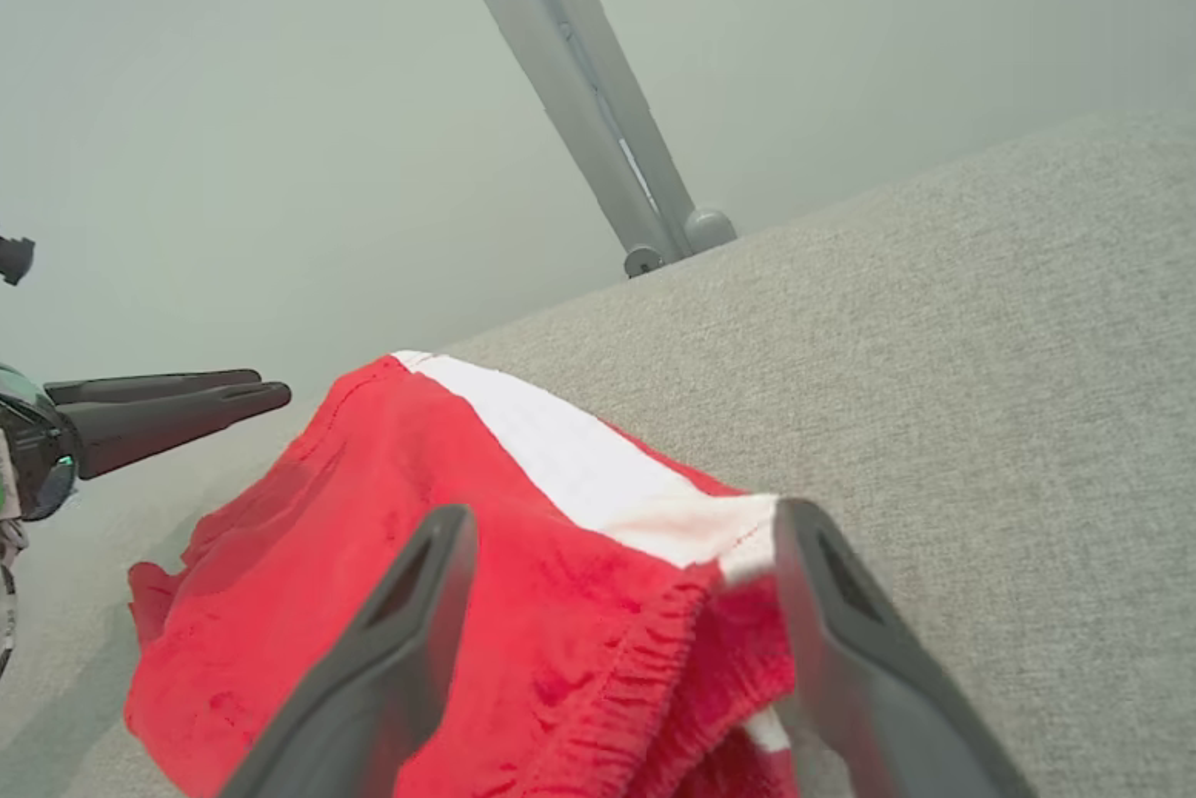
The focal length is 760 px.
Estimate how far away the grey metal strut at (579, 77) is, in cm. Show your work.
Actual span ≈ 6.6 cm
Edge pixels: (539, 100), (623, 54)
Apparent span = √((623 − 539)² + (100 − 54)²) = 96 px
Depth = focal length × actual span / apparent span = 760 × 6.6 / 96 = 52.2 cm
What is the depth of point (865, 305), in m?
0.247
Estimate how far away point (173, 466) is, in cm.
45.5
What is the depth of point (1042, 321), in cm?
20.6
